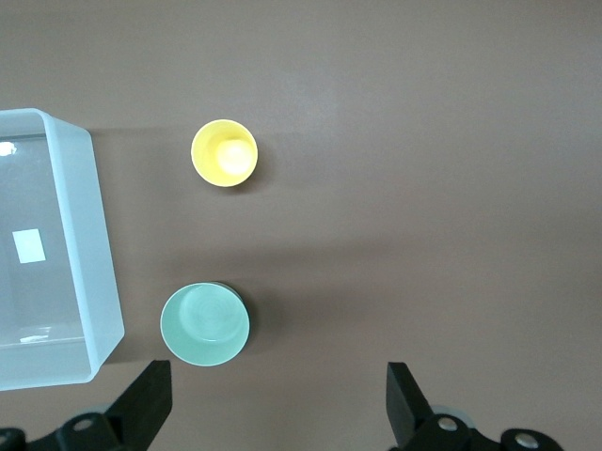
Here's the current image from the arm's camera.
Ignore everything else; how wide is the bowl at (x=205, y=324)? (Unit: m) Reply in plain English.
Measured across, the bowl at (x=205, y=324) comes to 0.119 meters.

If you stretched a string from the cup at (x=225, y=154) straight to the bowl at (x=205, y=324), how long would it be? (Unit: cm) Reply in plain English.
The estimated distance from the bowl at (x=205, y=324) to the cup at (x=225, y=154) is 24.2 centimeters.

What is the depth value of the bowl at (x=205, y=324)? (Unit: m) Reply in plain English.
The distance between the lens and the bowl at (x=205, y=324) is 0.522 meters.

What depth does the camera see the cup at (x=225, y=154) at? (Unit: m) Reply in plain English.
From the viewpoint of this photo, the cup at (x=225, y=154) is 0.489 meters away.

